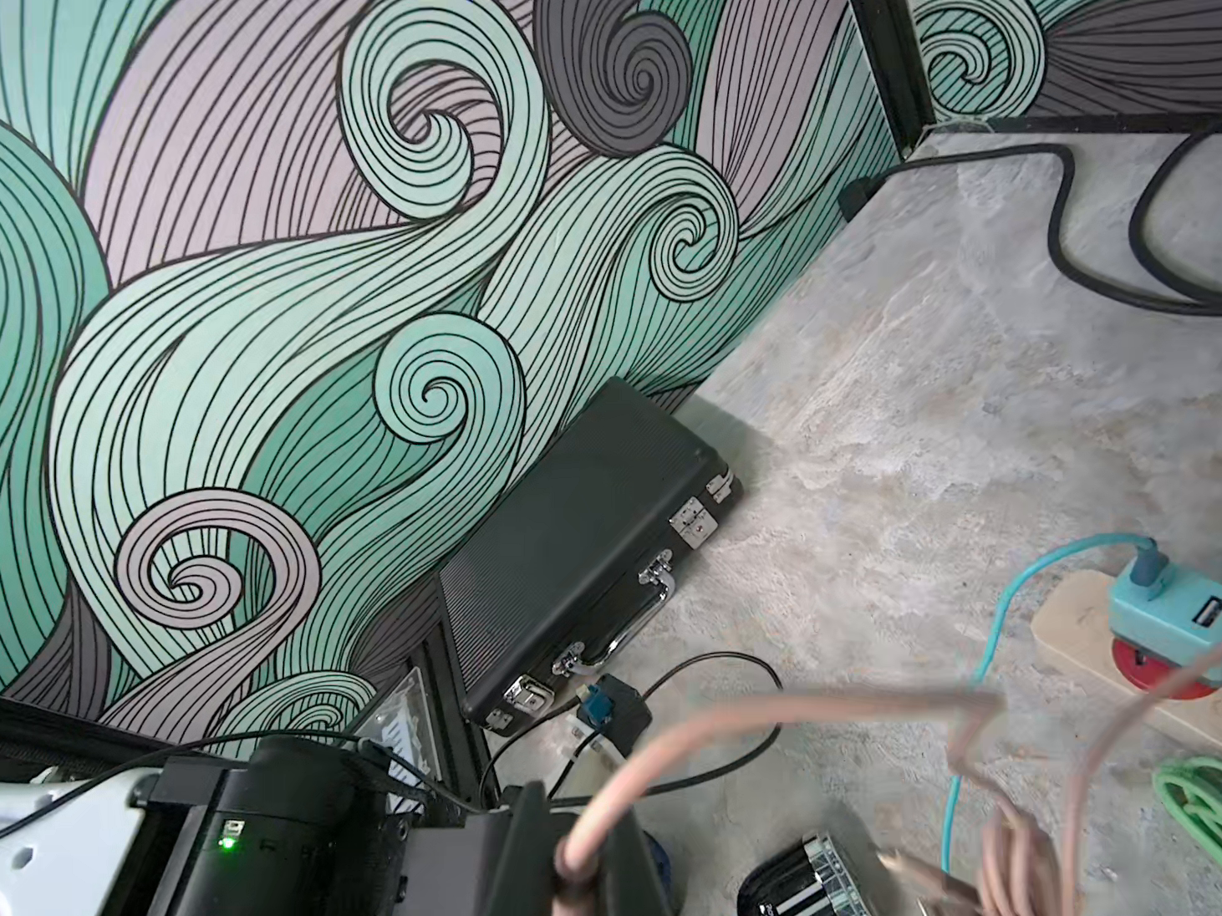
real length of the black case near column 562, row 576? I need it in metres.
0.285 m
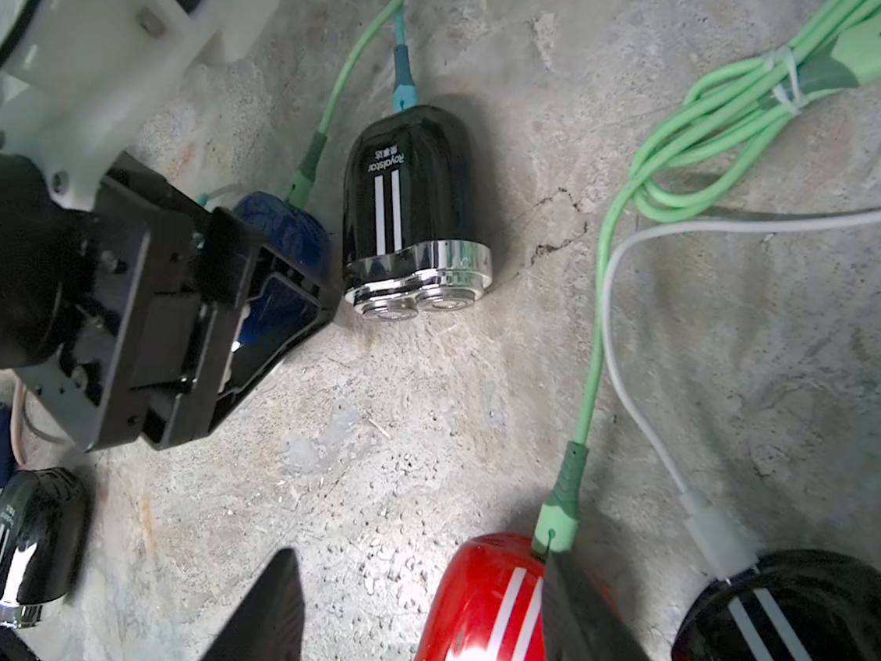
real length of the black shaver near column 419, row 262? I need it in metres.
0.070 m
